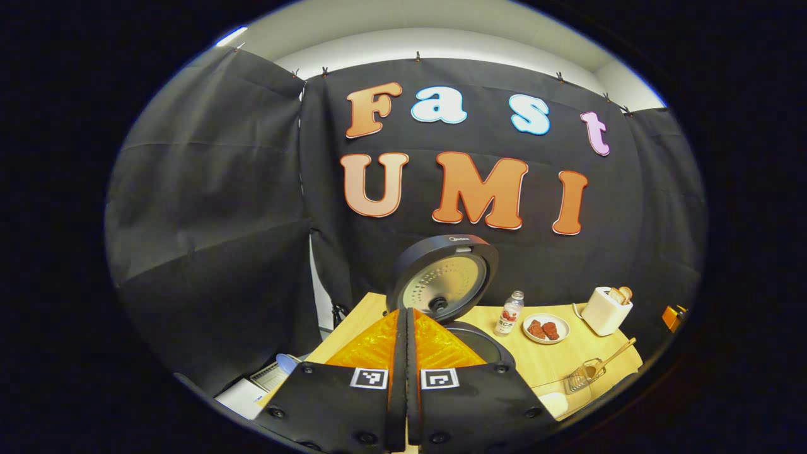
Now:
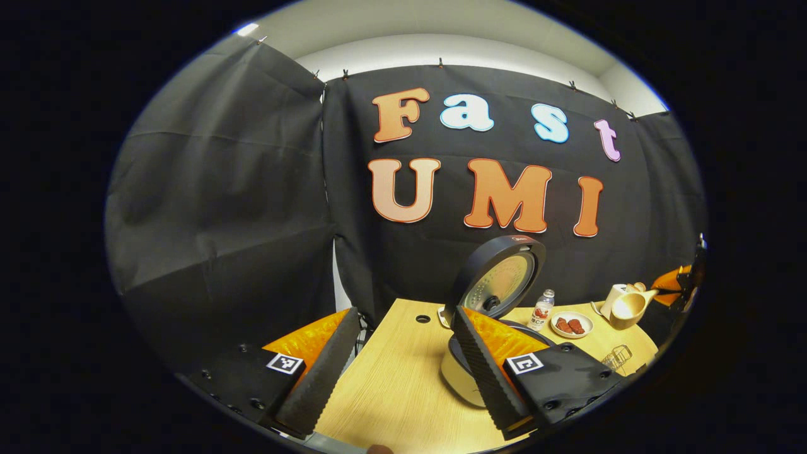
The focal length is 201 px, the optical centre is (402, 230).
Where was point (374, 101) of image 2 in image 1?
[349, 97]
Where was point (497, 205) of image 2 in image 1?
[467, 200]
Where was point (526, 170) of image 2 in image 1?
[499, 163]
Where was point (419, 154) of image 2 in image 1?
[388, 149]
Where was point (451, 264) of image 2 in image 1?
hidden
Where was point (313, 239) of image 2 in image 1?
[287, 233]
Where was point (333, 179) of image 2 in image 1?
[308, 175]
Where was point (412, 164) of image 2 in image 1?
[381, 158]
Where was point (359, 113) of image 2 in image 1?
[334, 109]
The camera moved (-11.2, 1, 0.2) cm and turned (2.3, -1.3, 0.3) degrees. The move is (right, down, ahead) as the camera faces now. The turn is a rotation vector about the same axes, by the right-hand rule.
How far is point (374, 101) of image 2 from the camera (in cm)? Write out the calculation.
Same point in image 1: (349, 97)
Lens distortion: too large to triangulate
Estimated depth: about 78.4 cm
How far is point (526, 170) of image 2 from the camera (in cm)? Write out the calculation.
Same point in image 1: (499, 163)
Lens distortion: too large to triangulate
Estimated depth: about 66.6 cm
